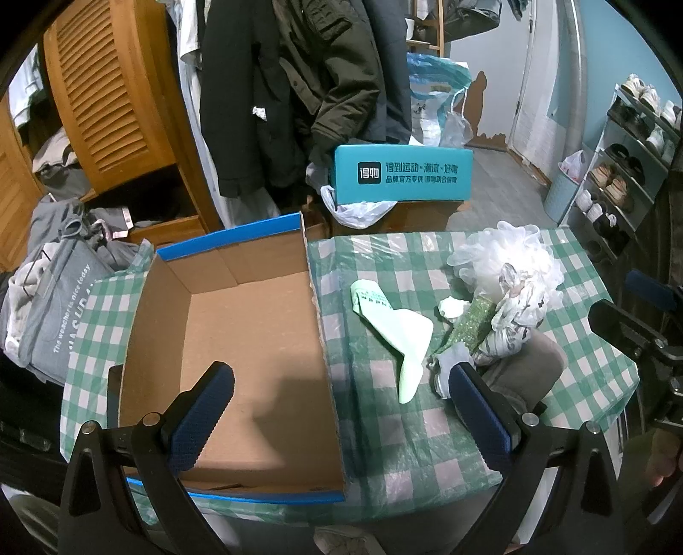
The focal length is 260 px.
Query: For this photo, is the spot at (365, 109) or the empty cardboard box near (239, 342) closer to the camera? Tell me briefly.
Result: Should be the empty cardboard box near (239, 342).
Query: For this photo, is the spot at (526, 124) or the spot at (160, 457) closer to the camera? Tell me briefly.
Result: Should be the spot at (160, 457).
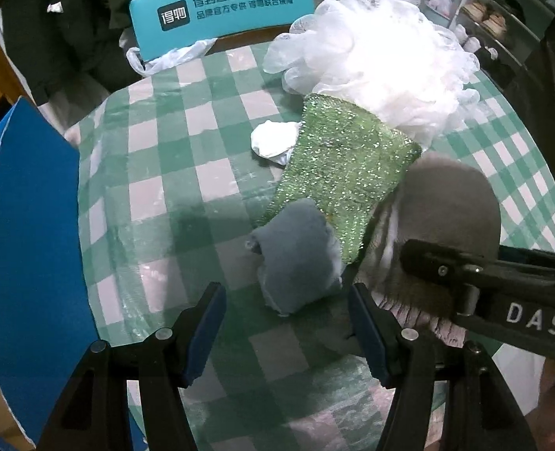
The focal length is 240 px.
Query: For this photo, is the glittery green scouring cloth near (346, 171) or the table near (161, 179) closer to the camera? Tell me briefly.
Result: Should be the glittery green scouring cloth.
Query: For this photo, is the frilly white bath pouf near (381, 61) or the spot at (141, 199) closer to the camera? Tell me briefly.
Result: Should be the frilly white bath pouf near (381, 61).
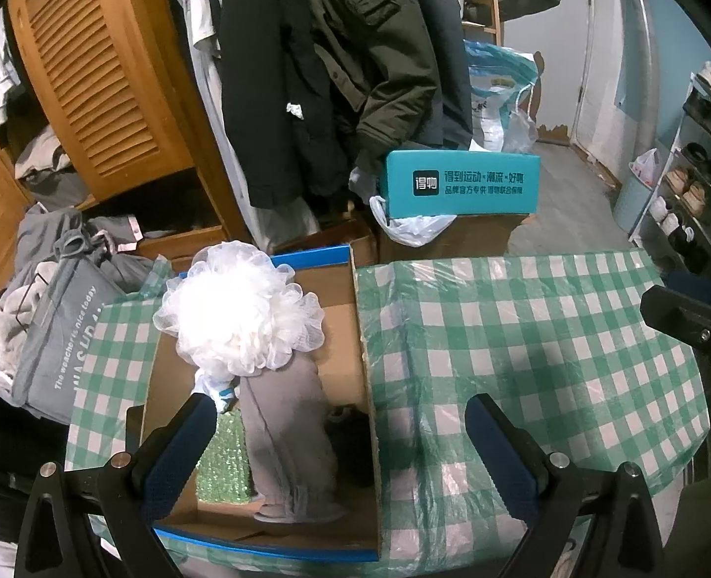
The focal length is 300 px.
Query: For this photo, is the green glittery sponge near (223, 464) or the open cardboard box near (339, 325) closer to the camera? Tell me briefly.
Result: Should be the green glittery sponge.
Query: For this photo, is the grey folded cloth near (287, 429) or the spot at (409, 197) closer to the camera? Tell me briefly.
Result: Should be the grey folded cloth near (287, 429).
